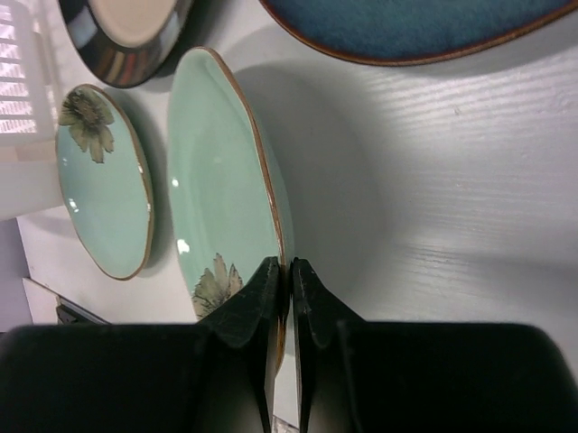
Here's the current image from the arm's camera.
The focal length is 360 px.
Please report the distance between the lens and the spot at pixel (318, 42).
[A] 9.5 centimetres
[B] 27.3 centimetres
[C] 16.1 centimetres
[C] 16.1 centimetres
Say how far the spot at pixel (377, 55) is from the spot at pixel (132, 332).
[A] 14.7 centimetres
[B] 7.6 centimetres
[A] 14.7 centimetres
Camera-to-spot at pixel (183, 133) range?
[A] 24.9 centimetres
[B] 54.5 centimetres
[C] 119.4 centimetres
[A] 24.9 centimetres
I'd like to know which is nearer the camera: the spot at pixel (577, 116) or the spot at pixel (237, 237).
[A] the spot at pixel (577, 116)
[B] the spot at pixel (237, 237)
[A] the spot at pixel (577, 116)
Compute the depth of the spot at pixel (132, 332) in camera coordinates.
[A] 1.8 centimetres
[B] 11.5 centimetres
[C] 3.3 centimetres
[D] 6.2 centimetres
[C] 3.3 centimetres
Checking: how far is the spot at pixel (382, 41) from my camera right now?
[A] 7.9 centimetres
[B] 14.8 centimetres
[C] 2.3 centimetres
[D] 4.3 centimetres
[B] 14.8 centimetres
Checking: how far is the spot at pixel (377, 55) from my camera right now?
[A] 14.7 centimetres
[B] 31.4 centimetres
[A] 14.7 centimetres
